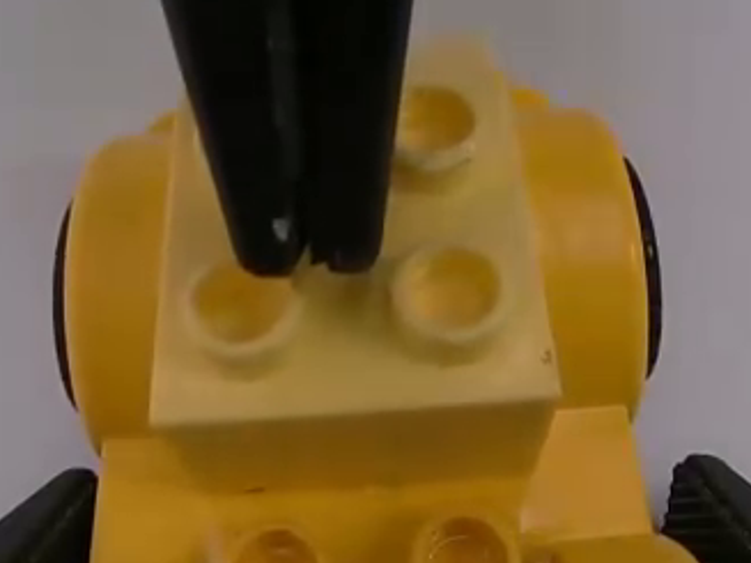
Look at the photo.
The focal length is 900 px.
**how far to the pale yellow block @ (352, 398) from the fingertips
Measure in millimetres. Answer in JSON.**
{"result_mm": 27}

